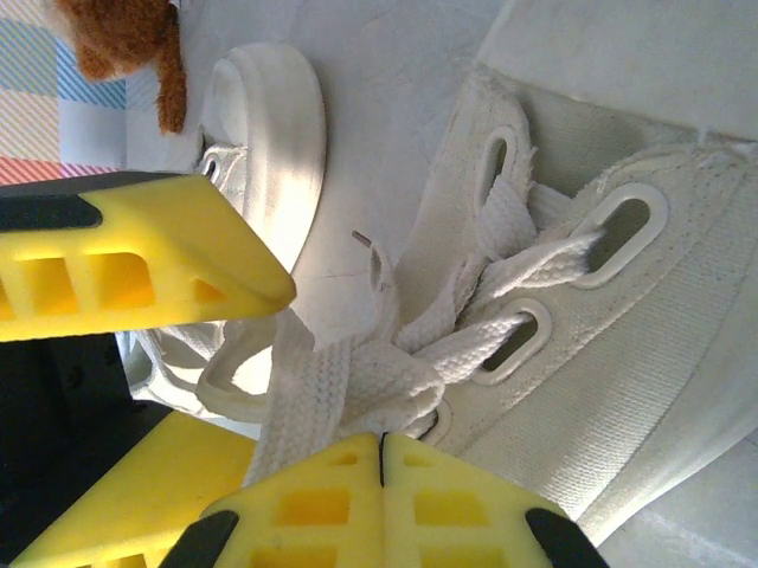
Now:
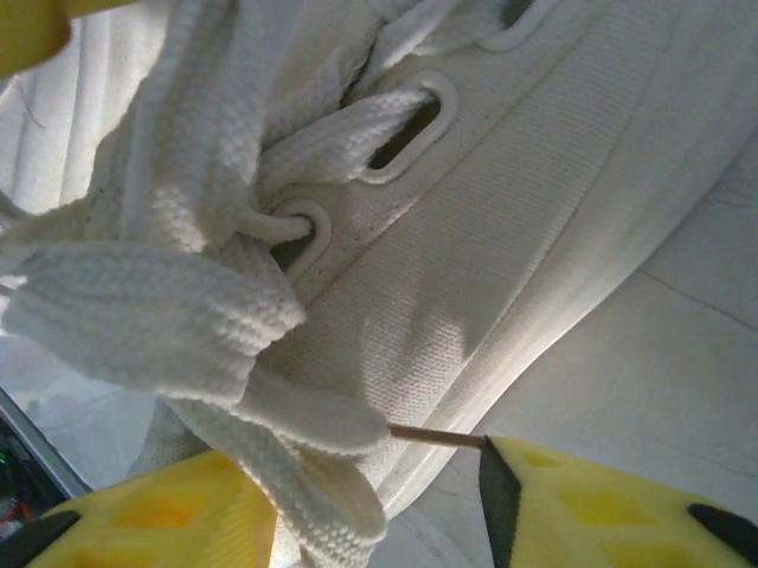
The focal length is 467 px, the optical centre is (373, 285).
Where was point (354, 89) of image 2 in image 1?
[466, 310]
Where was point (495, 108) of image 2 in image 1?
[584, 333]
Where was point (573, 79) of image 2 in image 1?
[651, 318]
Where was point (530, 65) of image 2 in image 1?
[612, 303]
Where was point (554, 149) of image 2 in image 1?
[639, 371]
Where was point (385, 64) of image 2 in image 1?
[491, 294]
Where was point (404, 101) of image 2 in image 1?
[506, 324]
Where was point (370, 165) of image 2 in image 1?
[481, 368]
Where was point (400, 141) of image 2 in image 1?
[505, 350]
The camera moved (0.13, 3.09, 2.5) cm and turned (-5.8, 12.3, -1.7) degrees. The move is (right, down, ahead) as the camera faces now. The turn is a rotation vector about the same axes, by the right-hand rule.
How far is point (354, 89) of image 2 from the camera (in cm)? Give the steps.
In image 1: (466, 310)
Lens distortion: small
Corrected for the turn = (466, 310) rotated by (5.8, -12.3, 1.7) degrees = (364, 264)
Parallax in y = 264 - 89 = 175 px
Pixels from centre = 264 - 285 = -21 px
Depth = (focal length * move down - pixels from centre * move ahead) / parallax = (467 * 3.09 - (-21) * 2.5) / 175 = (1443.03 - (-52.5)) / 175 = 1495.53 / 175 = 8.5 cm
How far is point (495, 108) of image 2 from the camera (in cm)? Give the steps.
In image 1: (584, 333)
Lens distortion: small
Corrected for the turn = (584, 333) rotated by (5.8, -12.3, 1.7) degrees = (471, 288)
Parallax in y = 288 - 108 = 180 px
Pixels from centre = 288 - 285 = 3 px
Depth = (focal length * move down - pixels from centre * move ahead) / parallax = (467 * 3.09 - 3 * 2.5) / 180 = (1443.03 - 7.5) / 180 = 1435.53 / 180 = 8.0 cm
